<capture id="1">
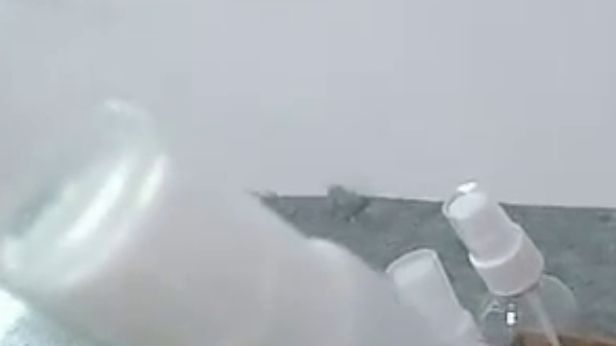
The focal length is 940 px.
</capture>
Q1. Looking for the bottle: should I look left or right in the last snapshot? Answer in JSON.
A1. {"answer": "right"}

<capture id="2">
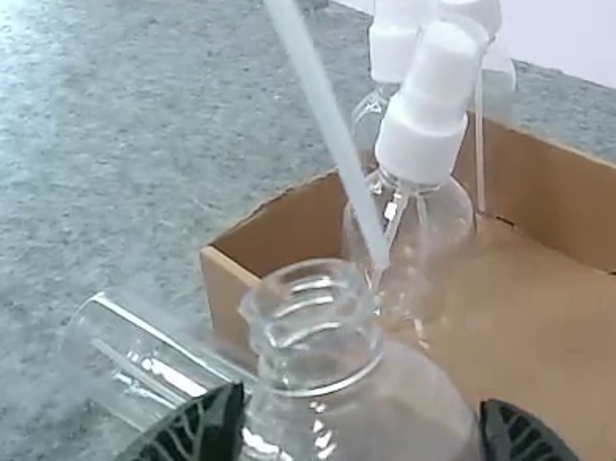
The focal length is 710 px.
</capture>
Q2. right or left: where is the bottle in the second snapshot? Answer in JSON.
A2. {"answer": "right"}

